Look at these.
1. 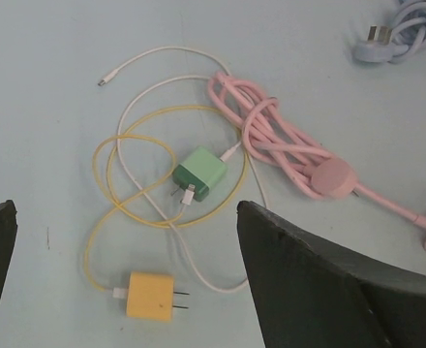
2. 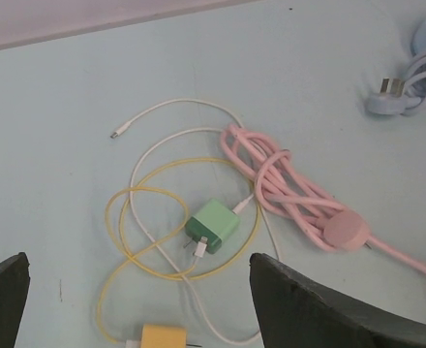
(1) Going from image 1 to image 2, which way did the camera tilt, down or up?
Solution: up
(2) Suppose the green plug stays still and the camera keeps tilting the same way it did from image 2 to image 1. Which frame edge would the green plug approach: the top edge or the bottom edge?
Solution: the top edge
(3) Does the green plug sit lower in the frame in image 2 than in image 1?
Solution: yes
